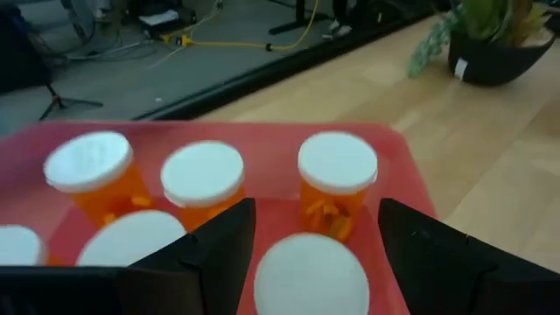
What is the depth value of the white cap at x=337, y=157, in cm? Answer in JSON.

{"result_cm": 15.3}

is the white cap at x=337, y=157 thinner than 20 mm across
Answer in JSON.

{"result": false}

